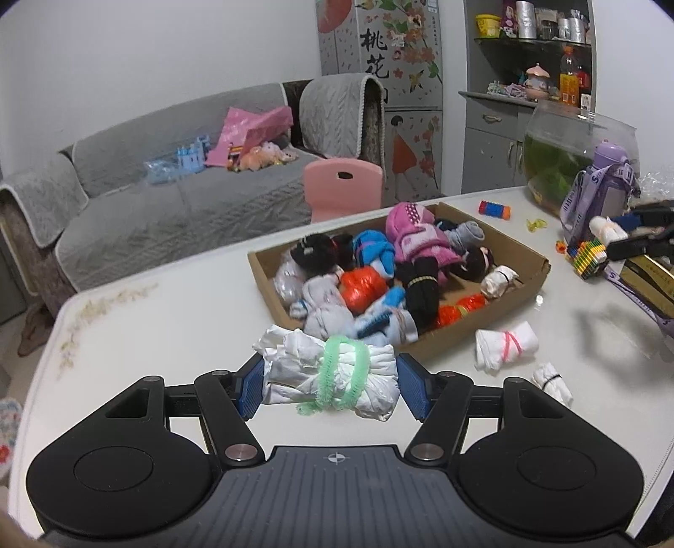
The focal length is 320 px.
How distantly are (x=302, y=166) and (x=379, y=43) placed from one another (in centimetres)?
71.3

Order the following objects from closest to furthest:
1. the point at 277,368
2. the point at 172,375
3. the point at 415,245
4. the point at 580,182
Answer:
the point at 277,368 < the point at 172,375 < the point at 415,245 < the point at 580,182

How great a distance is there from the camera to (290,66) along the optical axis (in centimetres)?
143.1

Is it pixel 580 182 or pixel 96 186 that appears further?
pixel 96 186

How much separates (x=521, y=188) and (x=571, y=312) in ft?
1.679

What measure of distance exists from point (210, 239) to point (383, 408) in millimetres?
1083

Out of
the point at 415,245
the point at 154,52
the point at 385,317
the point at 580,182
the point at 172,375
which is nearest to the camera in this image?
the point at 385,317

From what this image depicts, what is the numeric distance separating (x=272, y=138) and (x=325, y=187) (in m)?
0.511

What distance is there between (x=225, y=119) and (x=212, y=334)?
138.2cm

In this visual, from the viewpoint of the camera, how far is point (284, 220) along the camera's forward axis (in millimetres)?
1166

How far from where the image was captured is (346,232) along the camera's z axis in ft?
1.473

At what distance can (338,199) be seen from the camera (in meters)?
1.001

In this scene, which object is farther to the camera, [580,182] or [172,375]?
[580,182]

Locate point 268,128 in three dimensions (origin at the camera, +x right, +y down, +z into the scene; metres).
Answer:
(-0.296, -0.688, 1.230)

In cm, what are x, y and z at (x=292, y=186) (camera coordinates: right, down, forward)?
(-15.8, -36.5, 110.7)

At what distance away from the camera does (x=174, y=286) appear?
43.3cm

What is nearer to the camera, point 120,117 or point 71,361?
point 71,361

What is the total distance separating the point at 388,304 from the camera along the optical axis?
0.291 metres

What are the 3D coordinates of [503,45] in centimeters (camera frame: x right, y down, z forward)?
(82.3, -119.0, 104.5)

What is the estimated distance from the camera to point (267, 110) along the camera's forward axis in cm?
139.3

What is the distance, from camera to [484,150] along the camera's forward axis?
1.276 metres

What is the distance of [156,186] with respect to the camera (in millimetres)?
1162

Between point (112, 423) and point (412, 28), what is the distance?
66.58 inches
